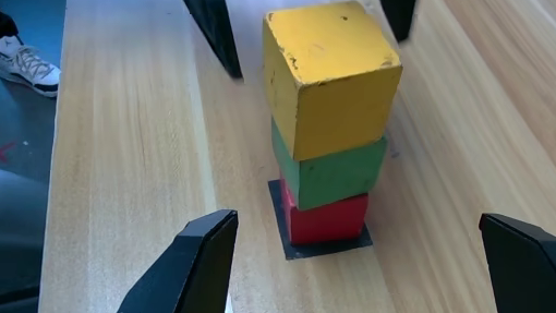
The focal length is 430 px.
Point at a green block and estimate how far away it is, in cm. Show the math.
Location: (325, 179)
Opposite edges: (280, 164), (377, 178)
Span in pixels = √((377 - 280)² + (178 - 164)²) = 98 px
True span ≈ 4.6 cm
Distance = focal length × true span / span in pixels = 430 × 4.6 / 98 = 20.2 cm
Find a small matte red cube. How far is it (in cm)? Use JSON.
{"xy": [337, 221], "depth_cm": 22.4}
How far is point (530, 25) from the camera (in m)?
0.362
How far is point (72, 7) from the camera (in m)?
0.334
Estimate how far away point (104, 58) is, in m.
0.306
